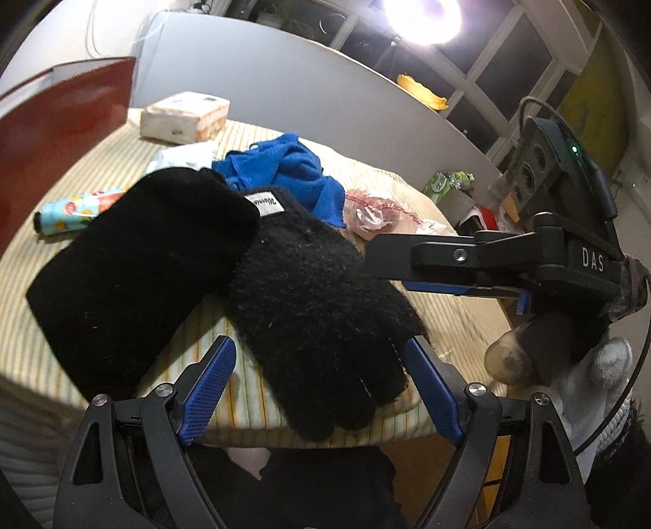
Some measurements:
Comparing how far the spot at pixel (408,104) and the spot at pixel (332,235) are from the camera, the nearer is the spot at pixel (332,235).
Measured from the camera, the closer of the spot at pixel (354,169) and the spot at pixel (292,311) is the spot at pixel (292,311).
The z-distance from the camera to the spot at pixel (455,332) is 25.5 cm.
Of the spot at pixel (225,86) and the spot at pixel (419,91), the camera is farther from the spot at pixel (419,91).
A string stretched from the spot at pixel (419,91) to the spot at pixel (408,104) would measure 12.3 cm.
